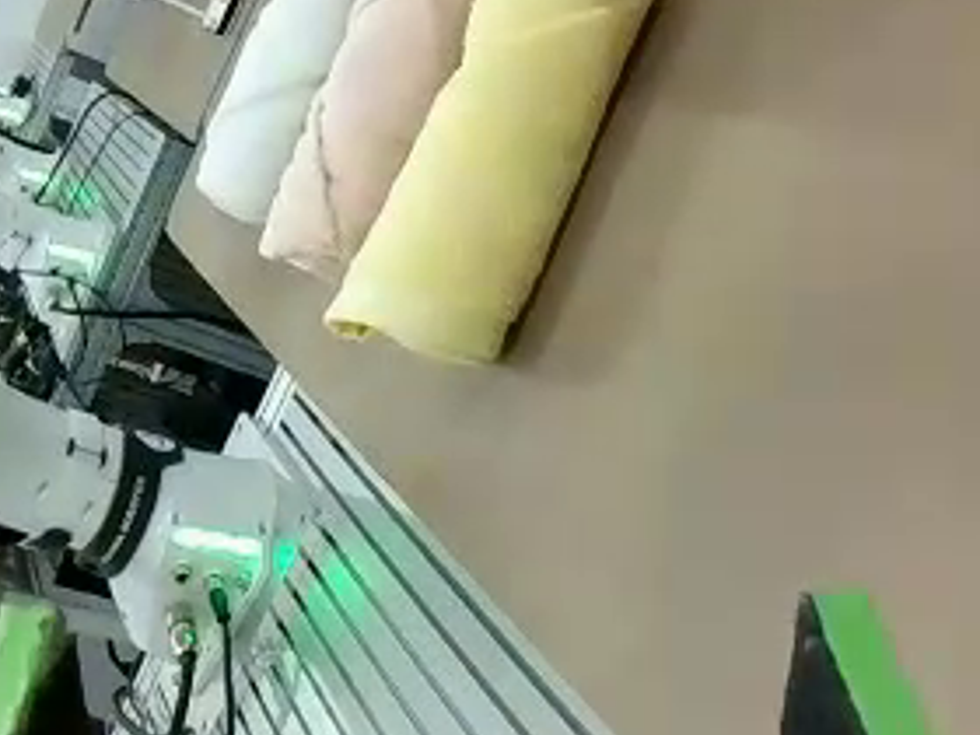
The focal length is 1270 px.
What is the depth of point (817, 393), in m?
0.420
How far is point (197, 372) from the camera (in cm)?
221.2
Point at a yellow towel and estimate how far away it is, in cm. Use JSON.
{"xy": [442, 271], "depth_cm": 55.9}
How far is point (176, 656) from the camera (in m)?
1.037
